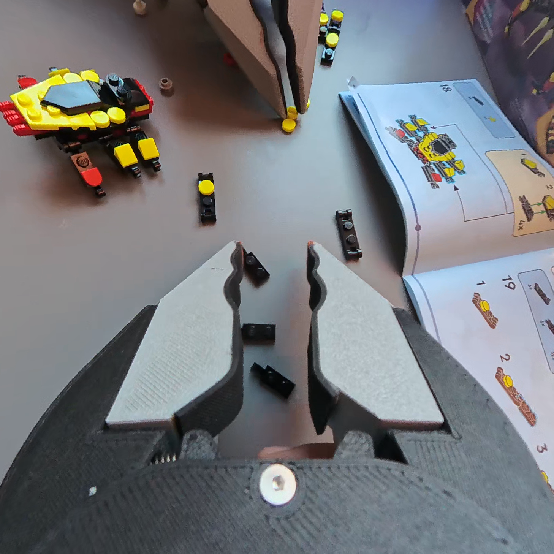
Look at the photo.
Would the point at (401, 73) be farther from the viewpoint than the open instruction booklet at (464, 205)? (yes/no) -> Yes.
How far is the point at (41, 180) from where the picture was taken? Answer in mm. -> I'd estimate 161 mm.
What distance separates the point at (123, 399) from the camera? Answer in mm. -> About 67 mm.
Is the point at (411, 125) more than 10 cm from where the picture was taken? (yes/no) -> Yes.
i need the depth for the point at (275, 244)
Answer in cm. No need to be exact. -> Depth: 17 cm.
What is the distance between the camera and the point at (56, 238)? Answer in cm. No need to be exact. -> The camera is 15 cm from the point at (56, 238).
